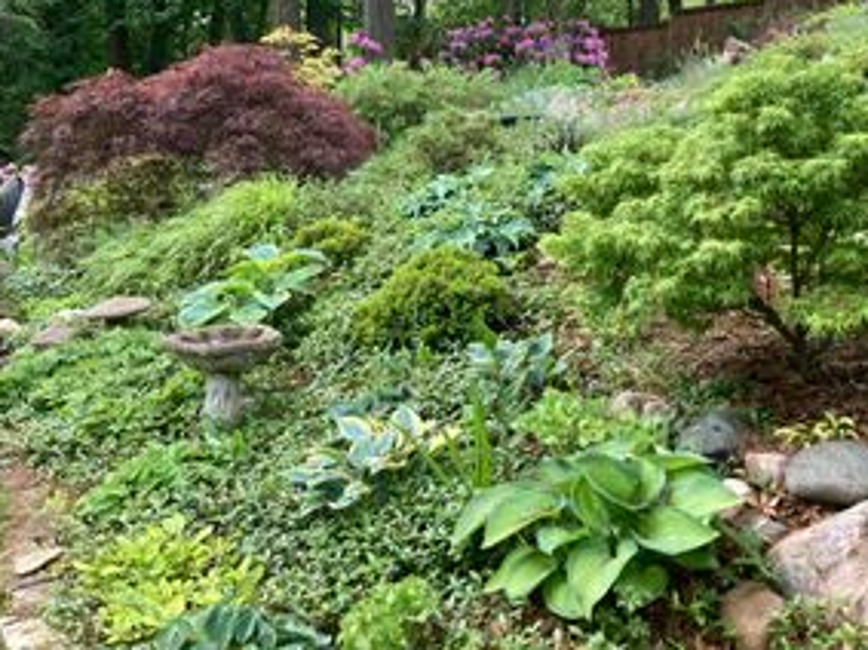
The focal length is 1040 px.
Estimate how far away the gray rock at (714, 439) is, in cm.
303.7
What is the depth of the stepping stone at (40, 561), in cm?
350.4
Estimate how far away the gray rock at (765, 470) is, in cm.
286.7
